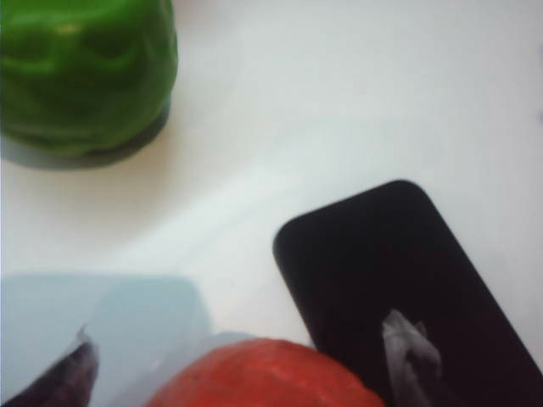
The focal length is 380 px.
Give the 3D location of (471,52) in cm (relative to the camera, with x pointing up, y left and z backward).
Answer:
(9.8, -12.4, -24.9)

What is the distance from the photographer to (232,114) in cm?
18.2

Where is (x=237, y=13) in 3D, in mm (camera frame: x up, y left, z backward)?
(105, 23, -211)

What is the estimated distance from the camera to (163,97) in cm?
13.8

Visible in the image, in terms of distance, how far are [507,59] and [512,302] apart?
0.17 metres

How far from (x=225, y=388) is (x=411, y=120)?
0.569 feet

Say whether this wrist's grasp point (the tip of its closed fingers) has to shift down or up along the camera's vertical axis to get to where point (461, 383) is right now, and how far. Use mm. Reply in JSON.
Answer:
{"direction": "down", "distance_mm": 30}

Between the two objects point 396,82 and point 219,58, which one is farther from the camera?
point 396,82

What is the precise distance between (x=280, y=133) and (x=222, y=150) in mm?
30

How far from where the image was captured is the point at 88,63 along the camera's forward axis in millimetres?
105

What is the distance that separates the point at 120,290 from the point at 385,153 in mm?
137

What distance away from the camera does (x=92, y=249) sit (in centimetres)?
14.1

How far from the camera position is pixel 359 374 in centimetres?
13.8

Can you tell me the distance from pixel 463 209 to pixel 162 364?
6.07 inches

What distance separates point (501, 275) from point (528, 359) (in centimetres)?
3.8

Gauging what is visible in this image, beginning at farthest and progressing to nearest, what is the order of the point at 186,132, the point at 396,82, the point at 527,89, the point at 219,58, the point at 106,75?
the point at 527,89
the point at 396,82
the point at 219,58
the point at 186,132
the point at 106,75

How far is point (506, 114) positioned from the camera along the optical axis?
232 millimetres

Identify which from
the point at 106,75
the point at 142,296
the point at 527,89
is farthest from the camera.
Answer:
the point at 527,89

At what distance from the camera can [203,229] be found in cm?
15.4

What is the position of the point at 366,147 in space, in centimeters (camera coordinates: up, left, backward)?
(2.9, -4.4, -19.4)

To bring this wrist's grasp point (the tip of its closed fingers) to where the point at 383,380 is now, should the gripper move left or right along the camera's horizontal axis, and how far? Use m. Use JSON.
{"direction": "right", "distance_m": 0.047}

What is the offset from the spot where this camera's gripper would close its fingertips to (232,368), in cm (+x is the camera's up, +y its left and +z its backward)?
(0.0, 0.1, 0.6)

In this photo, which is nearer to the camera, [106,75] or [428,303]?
[106,75]

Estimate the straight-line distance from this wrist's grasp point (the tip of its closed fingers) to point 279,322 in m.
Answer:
0.05

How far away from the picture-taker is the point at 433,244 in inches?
6.71

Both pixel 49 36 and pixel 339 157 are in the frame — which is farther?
pixel 339 157

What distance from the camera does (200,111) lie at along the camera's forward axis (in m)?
0.18
